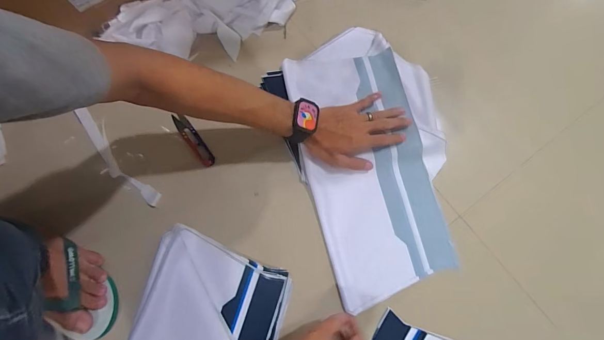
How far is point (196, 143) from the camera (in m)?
0.57
